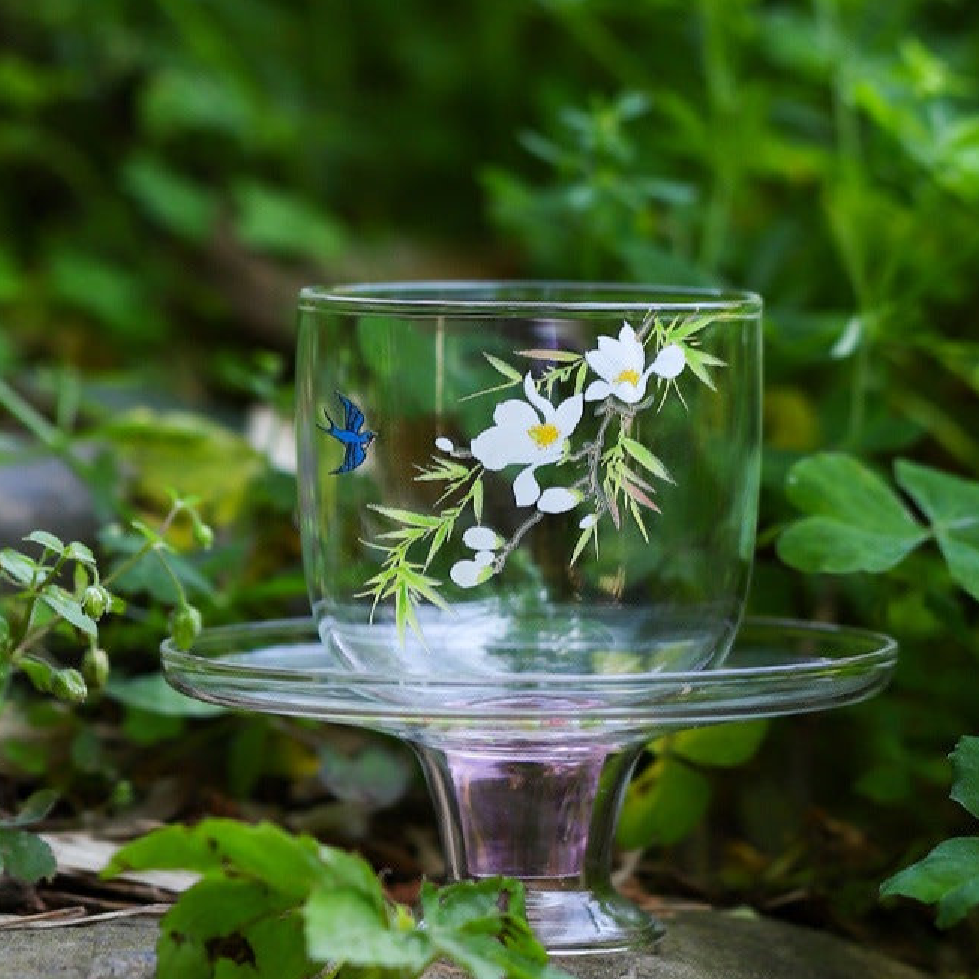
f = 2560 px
The wide glass saucer rim located at column 540, row 682 is how far from the footed glass cup located at column 526, row 535? Give it in cm. 2.9 cm
How far into the scene is the footed glass cup located at column 526, row 535, counting from the camera? Give it in cm. 40.9 cm
Report the depth value at the wide glass saucer rim located at column 540, row 682. Give it in cm. 39.0 cm
At what distance from the camera does the clover leaf located at column 957, row 519 appear? Give it in cm. 45.8 cm
Estimate the camera's range to the pedestal stem located at column 541, row 834. Give it in cm. 41.6 cm
Tell me how far it is between the pedestal stem located at column 541, row 834 and the clover leaf located at column 957, row 519. Give it in cm. 9.9 cm
Checking: how far is point column 819, row 517 from my camera right now? Give it in cm. 45.0 cm
Work out how far point column 471, row 567 is from the camera's viewpoint. Give it in cm. 40.5 cm
